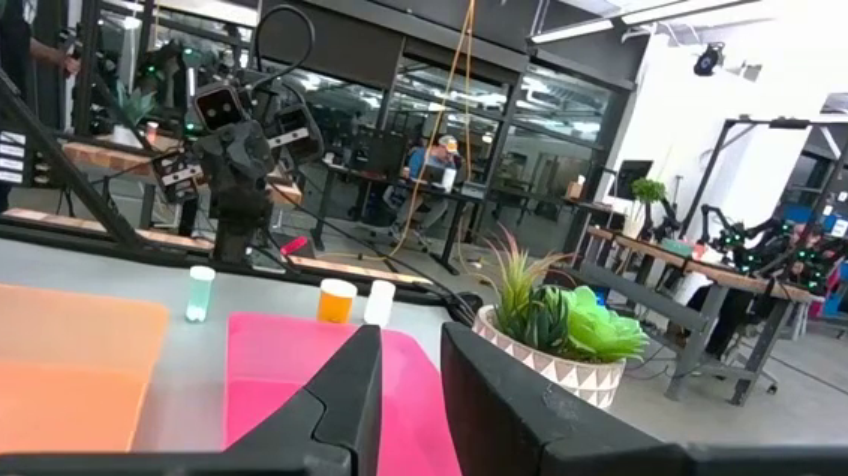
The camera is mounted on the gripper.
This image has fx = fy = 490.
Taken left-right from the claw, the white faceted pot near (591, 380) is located 0.16 meters to the right.
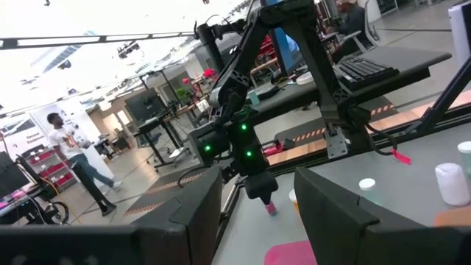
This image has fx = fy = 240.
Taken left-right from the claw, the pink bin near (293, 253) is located 0.08 meters to the right.
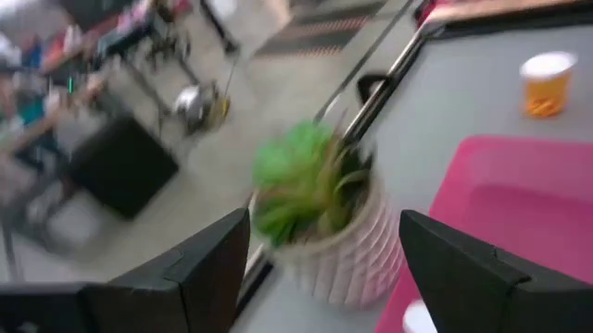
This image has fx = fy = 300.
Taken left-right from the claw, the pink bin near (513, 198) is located 0.22 meters to the right.
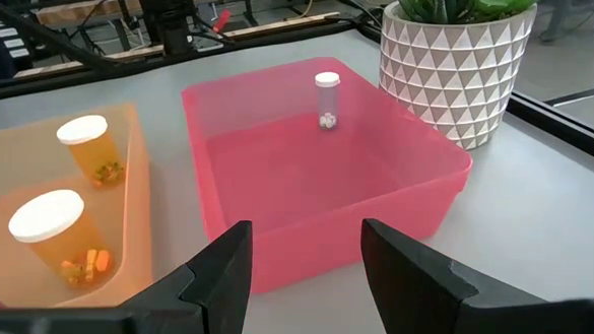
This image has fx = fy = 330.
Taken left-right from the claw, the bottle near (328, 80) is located 0.04 meters to the right.
